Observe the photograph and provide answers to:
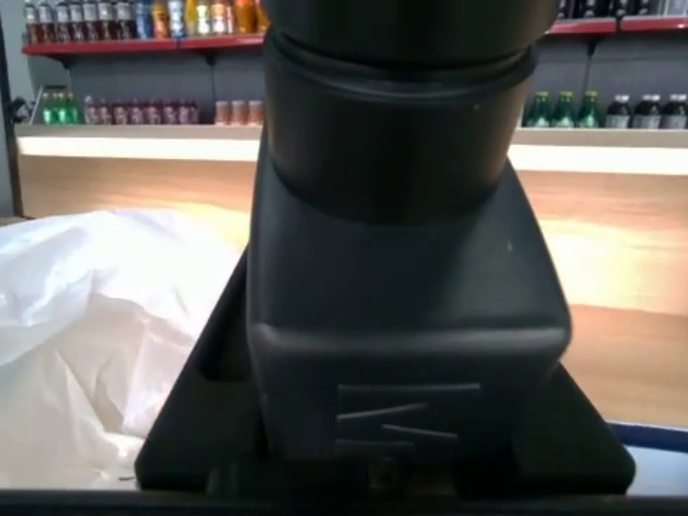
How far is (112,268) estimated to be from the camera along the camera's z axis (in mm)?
231

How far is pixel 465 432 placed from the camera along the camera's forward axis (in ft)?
0.220

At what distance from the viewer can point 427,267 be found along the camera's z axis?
0.200ft

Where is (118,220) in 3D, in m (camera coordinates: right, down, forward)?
(-0.112, -0.019, 0.226)

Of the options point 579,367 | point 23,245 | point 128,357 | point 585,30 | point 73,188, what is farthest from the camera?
point 585,30

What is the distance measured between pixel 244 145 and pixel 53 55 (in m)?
1.646

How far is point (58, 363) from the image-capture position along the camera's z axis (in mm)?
267

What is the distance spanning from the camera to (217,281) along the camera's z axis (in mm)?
260

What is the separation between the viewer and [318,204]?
2.57 inches

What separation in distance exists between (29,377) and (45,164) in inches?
15.60

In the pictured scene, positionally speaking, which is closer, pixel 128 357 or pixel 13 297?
pixel 13 297

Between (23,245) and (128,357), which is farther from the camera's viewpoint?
(128,357)

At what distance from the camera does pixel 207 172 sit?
1.683 ft

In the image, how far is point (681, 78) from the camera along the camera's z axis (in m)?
1.493

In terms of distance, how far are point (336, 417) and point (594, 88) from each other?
1.801 metres

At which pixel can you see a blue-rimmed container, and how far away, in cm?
(684, 445), 21.7 cm

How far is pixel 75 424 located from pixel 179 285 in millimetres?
124

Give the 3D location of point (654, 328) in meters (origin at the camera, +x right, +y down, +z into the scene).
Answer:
(0.272, 0.062, 0.419)
